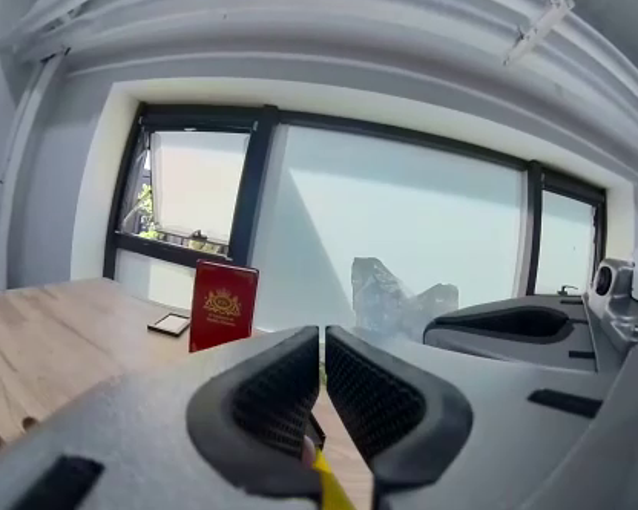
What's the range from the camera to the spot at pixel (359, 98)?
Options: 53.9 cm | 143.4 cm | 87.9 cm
87.9 cm
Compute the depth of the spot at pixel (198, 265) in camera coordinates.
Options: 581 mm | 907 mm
581 mm
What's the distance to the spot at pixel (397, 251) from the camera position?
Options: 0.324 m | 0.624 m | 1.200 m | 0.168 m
1.200 m
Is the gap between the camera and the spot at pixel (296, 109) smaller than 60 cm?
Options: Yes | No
No
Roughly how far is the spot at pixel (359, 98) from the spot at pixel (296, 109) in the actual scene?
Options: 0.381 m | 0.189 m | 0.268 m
0.381 m
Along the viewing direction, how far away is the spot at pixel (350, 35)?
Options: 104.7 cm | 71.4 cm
71.4 cm
